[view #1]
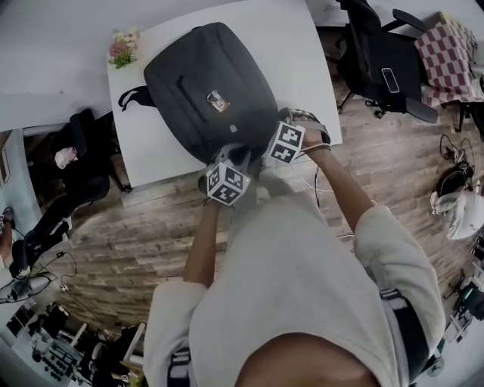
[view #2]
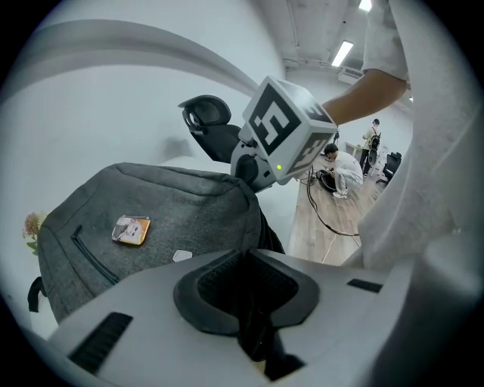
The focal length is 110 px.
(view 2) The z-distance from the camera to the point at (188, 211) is 15.7 cm.
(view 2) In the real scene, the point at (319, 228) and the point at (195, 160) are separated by 130.9 cm, point to point.
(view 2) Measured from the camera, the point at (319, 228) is 107.2 cm away.
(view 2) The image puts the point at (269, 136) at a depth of 10.8 cm.
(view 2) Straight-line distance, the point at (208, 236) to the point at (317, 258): 109.5 cm.
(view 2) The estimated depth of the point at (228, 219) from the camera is 15.2 cm.
